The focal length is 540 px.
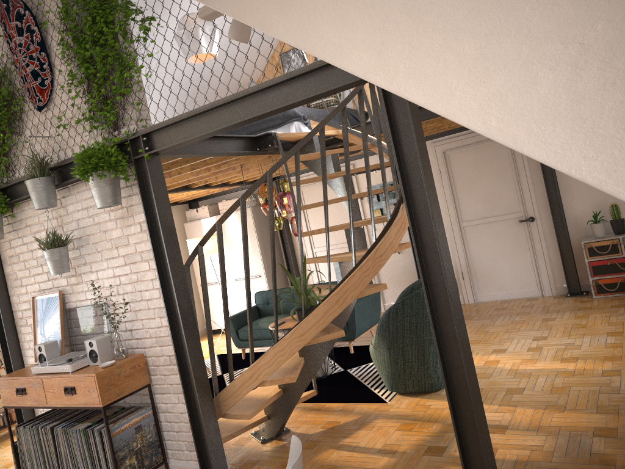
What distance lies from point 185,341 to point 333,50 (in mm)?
3152

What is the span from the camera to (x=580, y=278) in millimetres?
6834

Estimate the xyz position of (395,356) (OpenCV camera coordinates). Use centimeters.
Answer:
(70, 122, 457)

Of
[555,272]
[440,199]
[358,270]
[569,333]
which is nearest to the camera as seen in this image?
[358,270]

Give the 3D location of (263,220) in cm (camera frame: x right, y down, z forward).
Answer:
(-80, 14, 887)

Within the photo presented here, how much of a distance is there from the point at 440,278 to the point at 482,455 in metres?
0.94

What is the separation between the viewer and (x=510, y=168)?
710cm

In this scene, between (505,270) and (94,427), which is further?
(505,270)

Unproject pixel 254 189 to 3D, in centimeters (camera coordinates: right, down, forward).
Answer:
(-40, -15, 373)

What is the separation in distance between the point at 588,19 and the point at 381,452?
3.56 metres

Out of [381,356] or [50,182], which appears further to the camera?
[381,356]

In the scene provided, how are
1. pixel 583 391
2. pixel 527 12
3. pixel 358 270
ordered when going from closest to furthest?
pixel 527 12 < pixel 358 270 < pixel 583 391

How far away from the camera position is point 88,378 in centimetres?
372

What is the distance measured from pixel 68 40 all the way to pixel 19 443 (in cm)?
318

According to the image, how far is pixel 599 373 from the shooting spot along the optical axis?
425cm

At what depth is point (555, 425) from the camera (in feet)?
11.7

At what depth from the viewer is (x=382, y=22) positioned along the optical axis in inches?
35.0

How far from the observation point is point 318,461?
12.5 ft

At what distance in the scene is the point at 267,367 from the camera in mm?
3693

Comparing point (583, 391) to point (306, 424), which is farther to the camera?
point (306, 424)

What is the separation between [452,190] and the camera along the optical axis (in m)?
7.52

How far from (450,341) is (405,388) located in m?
2.00

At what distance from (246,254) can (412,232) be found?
1.39m
